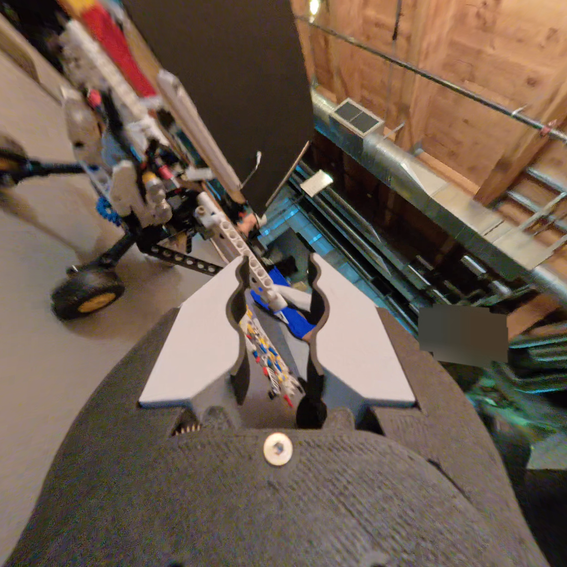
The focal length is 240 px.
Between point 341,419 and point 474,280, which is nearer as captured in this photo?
point 341,419

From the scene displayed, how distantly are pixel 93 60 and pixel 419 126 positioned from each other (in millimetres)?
3981

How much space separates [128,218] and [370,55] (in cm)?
444.3

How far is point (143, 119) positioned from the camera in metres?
0.136

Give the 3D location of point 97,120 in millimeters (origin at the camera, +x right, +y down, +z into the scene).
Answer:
(-100, -87, 130)

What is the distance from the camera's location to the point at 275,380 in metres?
0.348

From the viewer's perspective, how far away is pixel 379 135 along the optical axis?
3.022 meters

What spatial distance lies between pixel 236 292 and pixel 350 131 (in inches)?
144.96

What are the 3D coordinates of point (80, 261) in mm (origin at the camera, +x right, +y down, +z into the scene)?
(-139, -15, 165)

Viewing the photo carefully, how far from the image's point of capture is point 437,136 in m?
3.140

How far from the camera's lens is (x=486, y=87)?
237.4 centimetres

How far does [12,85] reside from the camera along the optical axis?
24.4 cm

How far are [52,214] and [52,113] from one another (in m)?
0.226

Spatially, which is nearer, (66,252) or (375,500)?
(375,500)

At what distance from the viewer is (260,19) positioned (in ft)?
1.292

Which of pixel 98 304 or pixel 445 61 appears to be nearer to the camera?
pixel 98 304

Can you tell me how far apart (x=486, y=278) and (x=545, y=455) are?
2140 mm

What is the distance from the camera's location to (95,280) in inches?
4.91

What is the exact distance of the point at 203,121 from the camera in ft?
1.258

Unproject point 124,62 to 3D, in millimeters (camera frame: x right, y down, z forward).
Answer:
(-747, -1038, 1138)

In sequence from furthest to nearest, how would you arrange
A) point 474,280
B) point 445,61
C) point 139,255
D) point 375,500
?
point 474,280 > point 445,61 > point 139,255 > point 375,500

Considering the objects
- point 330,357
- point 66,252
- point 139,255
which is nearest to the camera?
point 330,357

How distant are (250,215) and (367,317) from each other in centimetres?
320.5
